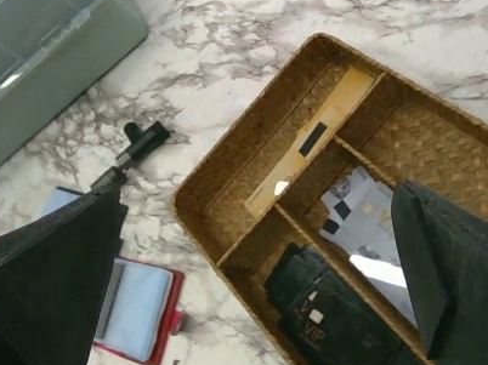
How much further along its pointing direction must the tool tip go to reach the level of the red cover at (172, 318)? Answer: Around 9.8 cm forward.
